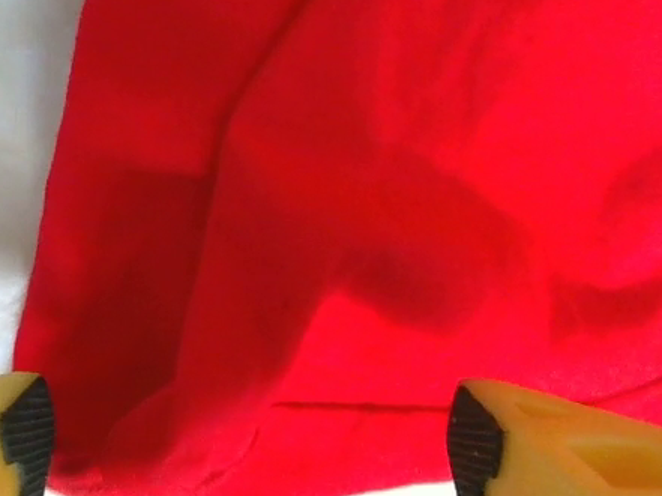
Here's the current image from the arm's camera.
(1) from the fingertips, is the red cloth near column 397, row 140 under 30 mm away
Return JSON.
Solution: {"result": false}
